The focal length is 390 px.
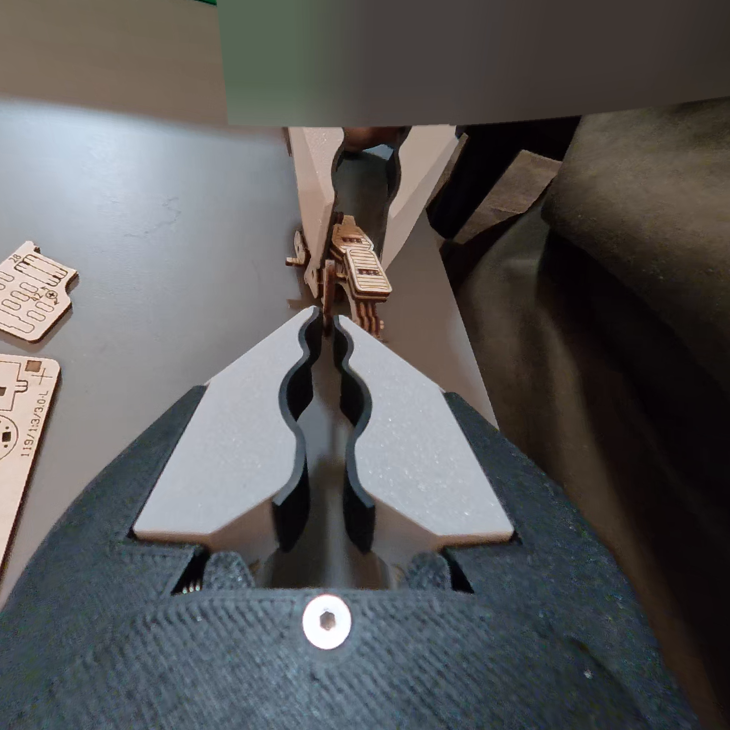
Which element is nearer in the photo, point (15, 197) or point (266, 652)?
point (266, 652)

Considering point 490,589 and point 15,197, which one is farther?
point 15,197

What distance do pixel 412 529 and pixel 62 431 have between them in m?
0.128

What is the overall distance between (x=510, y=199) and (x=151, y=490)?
2.022 m

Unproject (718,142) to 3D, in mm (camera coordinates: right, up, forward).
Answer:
(138, 88, 165)

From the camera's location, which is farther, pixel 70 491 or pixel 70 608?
pixel 70 491

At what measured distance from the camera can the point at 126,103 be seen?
20.0cm

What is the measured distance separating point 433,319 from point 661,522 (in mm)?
136

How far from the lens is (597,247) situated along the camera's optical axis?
0.187 m

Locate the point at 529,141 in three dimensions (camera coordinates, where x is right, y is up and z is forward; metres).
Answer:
(0.142, 0.196, 0.352)

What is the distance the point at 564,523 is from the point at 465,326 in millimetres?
197

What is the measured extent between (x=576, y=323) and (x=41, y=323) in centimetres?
25.1

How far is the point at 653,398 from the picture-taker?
188 mm

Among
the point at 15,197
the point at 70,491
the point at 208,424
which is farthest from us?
the point at 15,197

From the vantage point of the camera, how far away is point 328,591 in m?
0.054

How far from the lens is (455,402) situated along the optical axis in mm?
95

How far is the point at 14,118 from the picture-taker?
0.548 ft

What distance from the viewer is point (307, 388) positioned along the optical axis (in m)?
0.101

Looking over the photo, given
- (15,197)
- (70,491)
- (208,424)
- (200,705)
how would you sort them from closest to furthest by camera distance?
1. (200,705)
2. (208,424)
3. (70,491)
4. (15,197)

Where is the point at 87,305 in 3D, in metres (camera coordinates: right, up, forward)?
(-0.112, 0.024, 0.149)

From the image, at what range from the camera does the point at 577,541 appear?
0.068m

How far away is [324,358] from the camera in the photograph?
0.617ft

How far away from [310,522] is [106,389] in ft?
0.304
